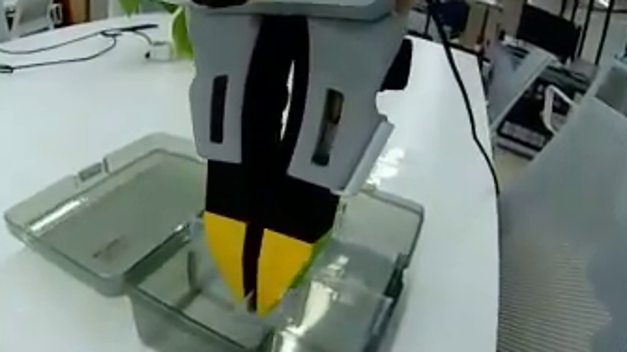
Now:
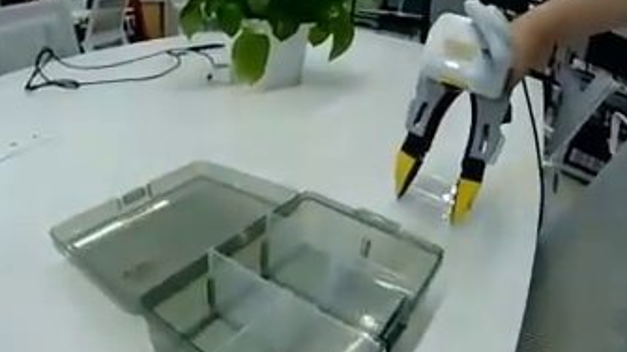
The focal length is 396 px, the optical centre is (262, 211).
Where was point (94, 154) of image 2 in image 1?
[37, 135]
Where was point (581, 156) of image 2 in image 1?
[513, 128]
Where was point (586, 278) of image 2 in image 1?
[554, 232]
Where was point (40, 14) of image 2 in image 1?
out of view
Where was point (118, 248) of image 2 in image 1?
[82, 228]
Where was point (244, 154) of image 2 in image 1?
hidden
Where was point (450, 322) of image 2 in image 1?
[432, 281]
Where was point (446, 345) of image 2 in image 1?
[433, 303]
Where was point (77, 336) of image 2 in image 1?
[47, 329]
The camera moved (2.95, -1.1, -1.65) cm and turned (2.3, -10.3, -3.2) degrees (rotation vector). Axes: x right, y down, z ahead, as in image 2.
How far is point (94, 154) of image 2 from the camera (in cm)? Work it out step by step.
Same point in image 1: (37, 135)
Lens distortion: too large to triangulate
Estimated depth ≈ 44.6 cm
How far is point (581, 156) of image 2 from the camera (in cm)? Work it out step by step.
Same point in image 1: (513, 128)
Lens distortion: too large to triangulate
Estimated depth ≈ 211.0 cm
